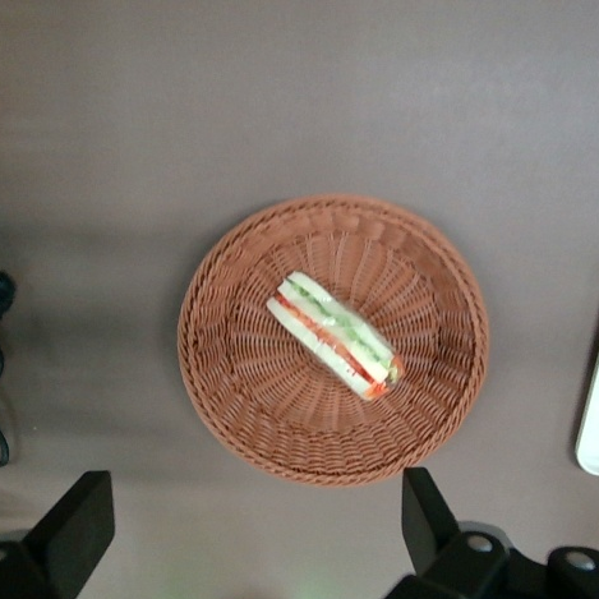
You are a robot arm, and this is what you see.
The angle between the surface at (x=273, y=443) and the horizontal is 60 degrees.
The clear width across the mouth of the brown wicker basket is 273 millimeters.
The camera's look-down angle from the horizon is 74 degrees.
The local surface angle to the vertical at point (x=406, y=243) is 29 degrees.
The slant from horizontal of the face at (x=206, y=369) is 60 degrees.
